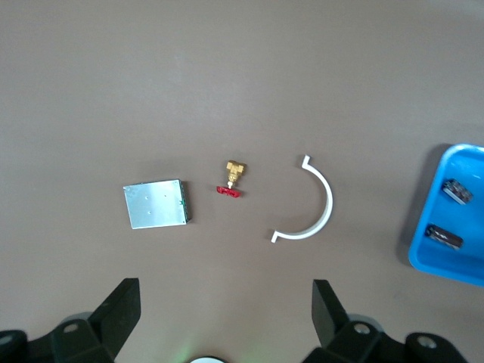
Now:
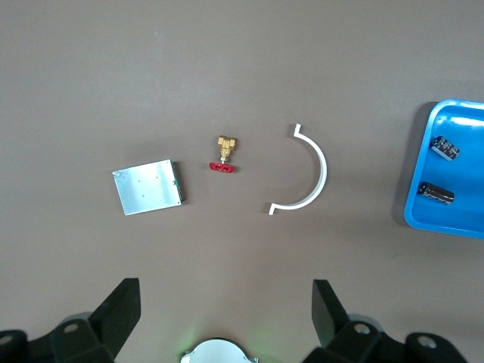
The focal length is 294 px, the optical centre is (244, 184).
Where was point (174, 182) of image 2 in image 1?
[181, 202]
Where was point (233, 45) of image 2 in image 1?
[249, 74]
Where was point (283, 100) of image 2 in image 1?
[295, 131]
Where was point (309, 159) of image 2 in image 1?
[316, 190]
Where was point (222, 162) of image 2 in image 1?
[229, 186]
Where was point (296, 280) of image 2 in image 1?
[293, 309]
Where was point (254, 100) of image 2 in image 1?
[265, 129]
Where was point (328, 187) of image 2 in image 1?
[333, 220]
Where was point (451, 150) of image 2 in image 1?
[464, 194]
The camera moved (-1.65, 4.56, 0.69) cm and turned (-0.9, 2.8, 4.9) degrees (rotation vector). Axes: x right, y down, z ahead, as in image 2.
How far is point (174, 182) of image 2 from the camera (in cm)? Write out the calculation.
In image 1: (181, 202)
Lens distortion: small
With the camera's turn undone = (181, 202) rotated by (0.9, -2.8, -4.9) degrees = (167, 204)
Parallax in y = 204 - 182 = 22 px
Pixels from centre = 204 - 184 = 20 px
Depth = (focal length × move down - pixels from centre × move ahead) / parallax = (294 × 4.56 - 20 × 0.69) / 22 = (1340.64 - 13.8) / 22 = 1326.84 / 22 = 60.3 cm
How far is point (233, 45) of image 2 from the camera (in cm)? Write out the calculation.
In image 1: (249, 74)
Lens distortion: small
With the camera's turn undone = (249, 74) rotated by (0.9, -2.8, -4.9) degrees = (225, 69)
Parallax in y = 69 - 45 = 24 px
Pixels from centre = 69 - 184 = -115 px
Depth = (focal length × move down - pixels from centre × move ahead) / parallax = (294 × 4.56 - (-115) × 0.69) / 24 = (1340.64 - (-79.35)) / 24 = 1419.99 / 24 = 59.2 cm
